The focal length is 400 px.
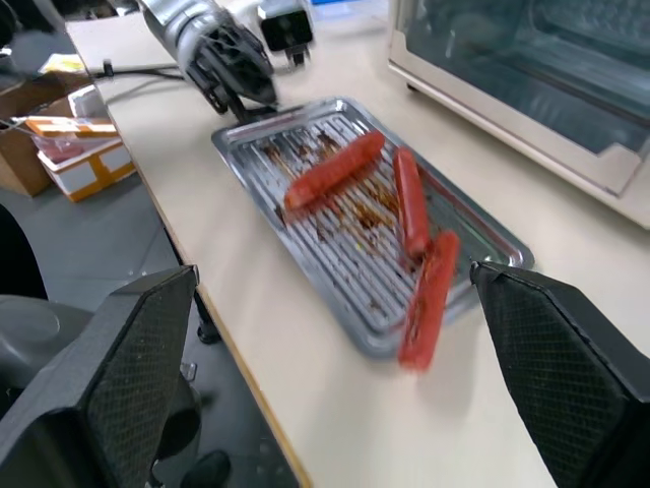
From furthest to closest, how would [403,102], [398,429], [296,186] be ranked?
[403,102]
[296,186]
[398,429]

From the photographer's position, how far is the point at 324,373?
21.9 centimetres

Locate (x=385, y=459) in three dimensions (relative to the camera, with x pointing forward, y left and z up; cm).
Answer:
(18.8, -3.1, -10.2)

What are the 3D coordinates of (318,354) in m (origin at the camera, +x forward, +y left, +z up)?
(0.228, 0.001, -0.063)

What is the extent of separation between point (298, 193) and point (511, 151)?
8.18 inches

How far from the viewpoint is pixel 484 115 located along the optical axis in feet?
1.155

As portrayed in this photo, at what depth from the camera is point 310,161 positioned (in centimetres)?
34.4

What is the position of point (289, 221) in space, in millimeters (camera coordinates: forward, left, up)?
(292, 22, 16)

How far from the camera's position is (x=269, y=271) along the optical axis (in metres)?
0.275

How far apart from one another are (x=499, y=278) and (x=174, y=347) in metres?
0.074

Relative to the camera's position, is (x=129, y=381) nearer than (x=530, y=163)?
Yes

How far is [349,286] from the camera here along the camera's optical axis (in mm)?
254

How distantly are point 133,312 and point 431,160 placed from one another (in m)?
0.328

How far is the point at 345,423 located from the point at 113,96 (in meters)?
0.440

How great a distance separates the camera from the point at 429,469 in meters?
0.183

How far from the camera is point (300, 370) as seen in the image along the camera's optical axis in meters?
0.222

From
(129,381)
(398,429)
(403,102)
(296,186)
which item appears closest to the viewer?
(129,381)

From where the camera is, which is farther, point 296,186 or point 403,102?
point 403,102

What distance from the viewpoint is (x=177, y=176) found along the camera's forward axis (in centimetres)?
35.5

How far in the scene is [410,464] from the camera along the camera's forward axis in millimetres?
186

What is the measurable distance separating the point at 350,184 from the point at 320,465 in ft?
0.661

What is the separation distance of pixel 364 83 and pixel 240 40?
0.620 feet

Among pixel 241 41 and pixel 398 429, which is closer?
pixel 398 429
